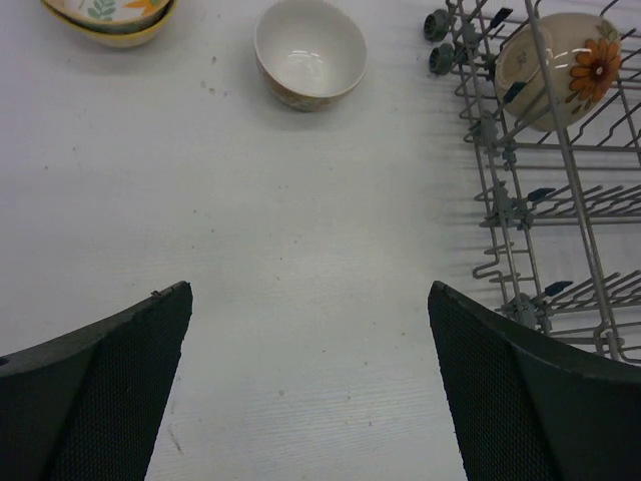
[request] Ranking the surface at <435, 171> and the surface at <19, 207> by distance from the camera, which comes out farther?
[reply] the surface at <435, 171>
[request] What distance separates the surface at <19, 51> from the surface at <305, 40>?
[reply] approximately 27.9 cm
[request] Tell me the distance from the camera to the surface at <252, 354>.
[reply] approximately 36.0 cm
[request] Camera distance of the surface at <19, 51>?
[reply] approximately 36.7 cm
[request] Let me know the depth of the surface at <571, 184>.
[reply] approximately 28.8 cm
[request] Is the surface at <305, 40> more than 20 cm from where the picture was taken? Reply YES or NO.
[reply] YES
[request] distance from camera to the surface at <276, 54>?
[reply] approximately 42.5 cm
[request] Checking: how far is the surface at <19, 207> from the surface at <276, 54>?
[reply] approximately 29.1 cm
